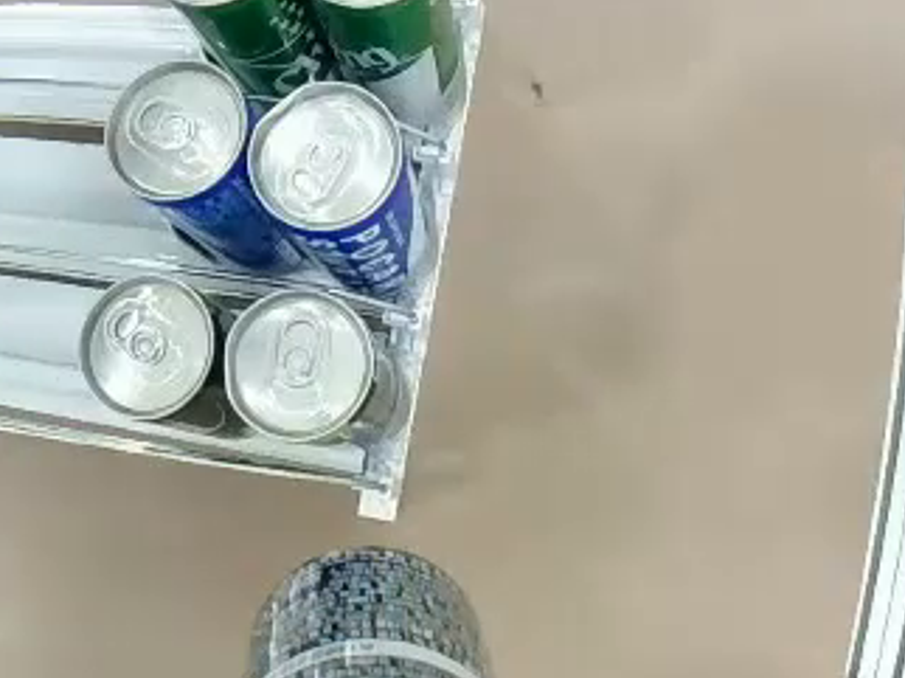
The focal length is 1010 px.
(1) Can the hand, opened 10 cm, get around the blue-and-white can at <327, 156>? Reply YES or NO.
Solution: YES
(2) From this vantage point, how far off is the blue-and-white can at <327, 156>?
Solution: The blue-and-white can at <327, 156> sits about 32.3 cm away.
